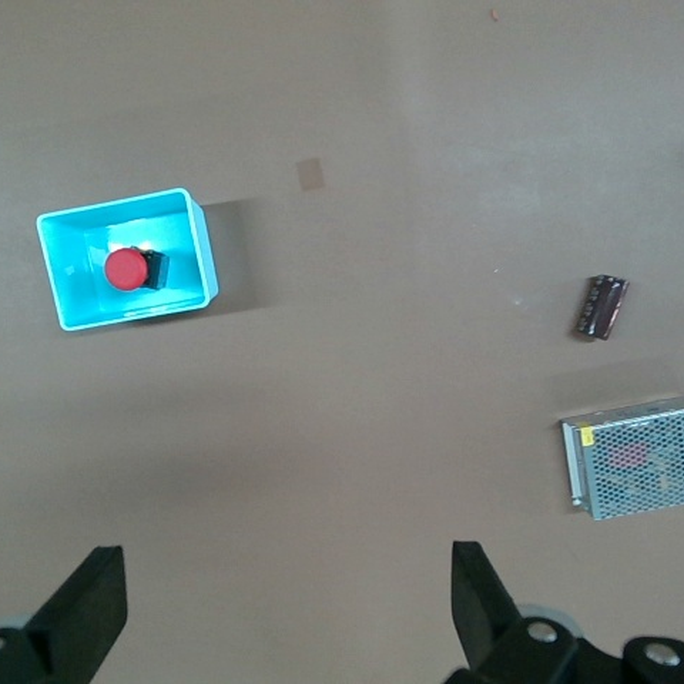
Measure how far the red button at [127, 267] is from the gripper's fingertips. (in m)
0.395 m
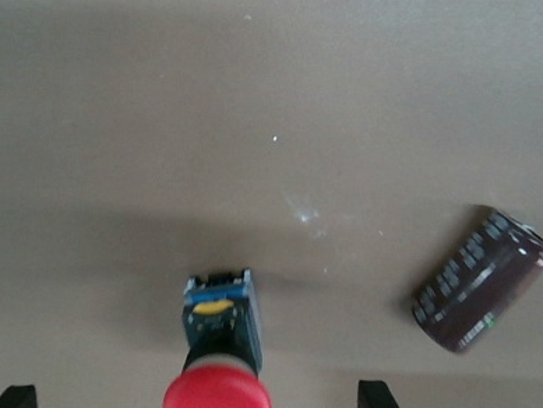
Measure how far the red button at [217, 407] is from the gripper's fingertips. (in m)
0.028 m
